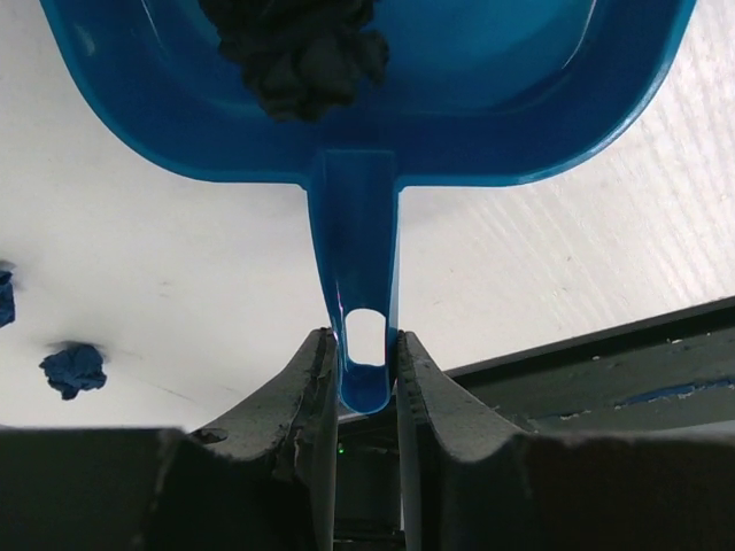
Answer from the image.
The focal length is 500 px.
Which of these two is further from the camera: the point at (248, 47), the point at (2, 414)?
The point at (2, 414)
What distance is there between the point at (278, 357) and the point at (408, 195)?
Approx. 15.2 centimeters
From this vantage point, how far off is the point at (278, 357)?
Approx. 29.0 centimeters
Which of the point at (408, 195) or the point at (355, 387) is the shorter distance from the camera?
The point at (355, 387)
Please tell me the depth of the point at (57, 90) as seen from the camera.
Approx. 15.0 centimeters
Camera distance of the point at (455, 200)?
Approx. 17.7 centimeters
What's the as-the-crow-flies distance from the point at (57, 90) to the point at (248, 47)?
Approx. 8.9 centimeters
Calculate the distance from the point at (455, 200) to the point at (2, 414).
Approx. 43.5 centimeters
